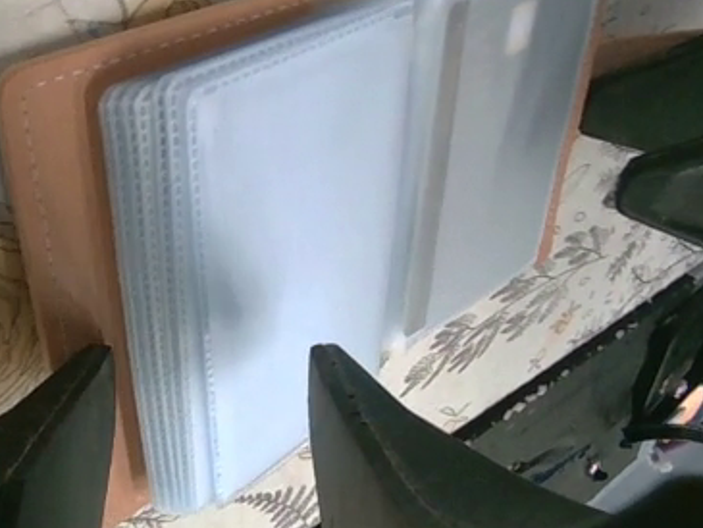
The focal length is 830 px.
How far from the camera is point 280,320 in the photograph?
0.16 metres

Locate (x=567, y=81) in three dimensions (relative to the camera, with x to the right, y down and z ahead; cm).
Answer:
(5.2, -4.5, 21.3)

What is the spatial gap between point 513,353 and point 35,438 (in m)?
0.22

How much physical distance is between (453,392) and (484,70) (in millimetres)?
123

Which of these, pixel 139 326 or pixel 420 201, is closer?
pixel 139 326

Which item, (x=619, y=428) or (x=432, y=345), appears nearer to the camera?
(x=432, y=345)

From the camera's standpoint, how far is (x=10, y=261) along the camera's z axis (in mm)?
126

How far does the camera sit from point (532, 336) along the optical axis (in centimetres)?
29.9

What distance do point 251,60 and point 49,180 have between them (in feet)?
0.12

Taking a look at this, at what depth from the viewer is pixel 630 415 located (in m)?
0.42

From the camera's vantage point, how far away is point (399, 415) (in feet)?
0.35

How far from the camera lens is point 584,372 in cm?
35.4

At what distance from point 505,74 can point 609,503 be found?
355 millimetres

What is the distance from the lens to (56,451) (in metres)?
0.09

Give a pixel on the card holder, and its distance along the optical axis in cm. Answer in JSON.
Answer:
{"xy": [51, 189], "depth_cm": 12.1}

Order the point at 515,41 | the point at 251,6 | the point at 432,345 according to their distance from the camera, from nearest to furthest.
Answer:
the point at 251,6 < the point at 515,41 < the point at 432,345

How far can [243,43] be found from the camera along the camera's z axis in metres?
0.13

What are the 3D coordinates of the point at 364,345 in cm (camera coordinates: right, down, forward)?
(0.2, 1.9, 19.4)
